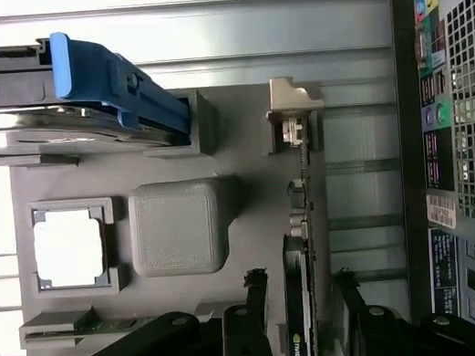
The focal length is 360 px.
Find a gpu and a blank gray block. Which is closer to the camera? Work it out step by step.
Gpu: at (300, 339), depth ≈ 18.0 cm
Blank gray block: at (176, 227), depth ≈ 10.8 cm
Compare the depths: 10.8 < 18.0
Closer: blank gray block
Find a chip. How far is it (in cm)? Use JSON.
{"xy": [70, 248], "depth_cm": 23.4}
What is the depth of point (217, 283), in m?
0.251
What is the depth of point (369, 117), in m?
0.254
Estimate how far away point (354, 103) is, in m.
0.254
